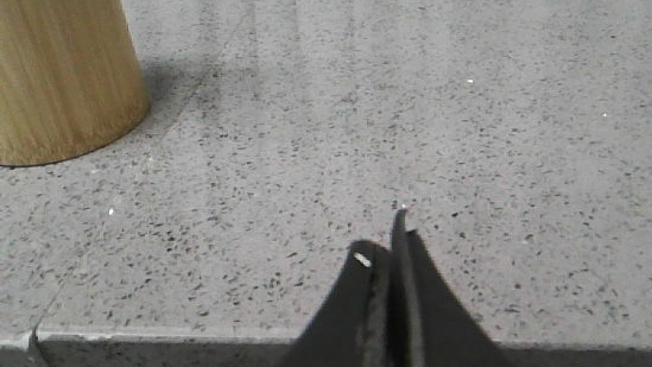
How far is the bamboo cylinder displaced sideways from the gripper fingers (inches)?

Roughly 5.3 inches left for the bamboo cylinder.

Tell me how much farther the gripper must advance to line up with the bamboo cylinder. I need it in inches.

The bamboo cylinder is 5.7 inches ahead.

